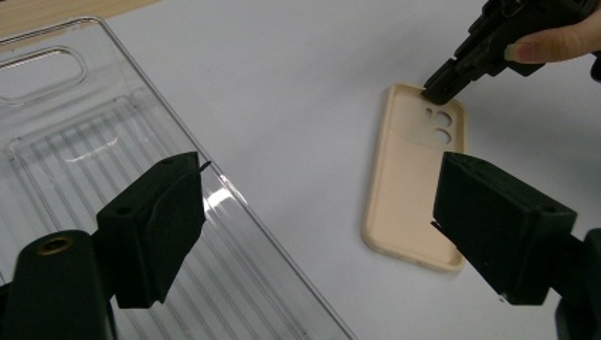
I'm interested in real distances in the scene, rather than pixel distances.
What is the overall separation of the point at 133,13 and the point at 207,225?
9.30 inches

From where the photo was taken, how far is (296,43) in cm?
32.4

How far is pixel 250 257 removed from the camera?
0.695 feet

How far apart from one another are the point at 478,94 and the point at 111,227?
1.229 feet

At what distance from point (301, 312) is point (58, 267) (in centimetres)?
16.7

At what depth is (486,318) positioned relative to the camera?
8.71 inches

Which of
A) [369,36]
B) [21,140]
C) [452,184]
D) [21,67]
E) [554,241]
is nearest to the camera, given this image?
[554,241]

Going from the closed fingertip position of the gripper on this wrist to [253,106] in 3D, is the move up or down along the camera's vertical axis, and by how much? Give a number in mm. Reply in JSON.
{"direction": "up", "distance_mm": 64}

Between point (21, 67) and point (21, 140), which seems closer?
point (21, 140)

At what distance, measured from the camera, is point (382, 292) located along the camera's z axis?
217 mm

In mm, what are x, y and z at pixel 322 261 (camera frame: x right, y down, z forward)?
(16, 65, 220)

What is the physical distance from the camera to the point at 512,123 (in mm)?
325

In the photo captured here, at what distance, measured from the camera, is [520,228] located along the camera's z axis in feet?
0.23

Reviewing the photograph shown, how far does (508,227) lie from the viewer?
74 mm

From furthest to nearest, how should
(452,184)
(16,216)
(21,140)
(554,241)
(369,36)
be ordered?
(369,36)
(21,140)
(16,216)
(452,184)
(554,241)

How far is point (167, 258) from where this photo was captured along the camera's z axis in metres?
0.08

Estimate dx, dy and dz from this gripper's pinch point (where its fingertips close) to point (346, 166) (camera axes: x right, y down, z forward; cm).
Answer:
(3.0, -1.1, 14.8)

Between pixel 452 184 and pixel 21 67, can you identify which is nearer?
pixel 452 184

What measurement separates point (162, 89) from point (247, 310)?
194 mm

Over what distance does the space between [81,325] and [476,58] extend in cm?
30.1

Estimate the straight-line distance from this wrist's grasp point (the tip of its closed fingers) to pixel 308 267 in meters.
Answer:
0.12

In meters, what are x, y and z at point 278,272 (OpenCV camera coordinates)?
(-0.015, 0.070, 0.210)

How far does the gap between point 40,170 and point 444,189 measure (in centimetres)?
25.6

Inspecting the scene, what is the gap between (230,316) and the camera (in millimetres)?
192

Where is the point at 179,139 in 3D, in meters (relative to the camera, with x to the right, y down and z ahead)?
(-0.097, -0.025, 0.246)

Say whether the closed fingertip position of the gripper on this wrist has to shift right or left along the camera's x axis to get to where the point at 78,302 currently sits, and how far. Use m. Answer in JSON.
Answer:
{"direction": "left", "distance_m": 0.047}

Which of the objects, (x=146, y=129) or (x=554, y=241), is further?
(x=146, y=129)
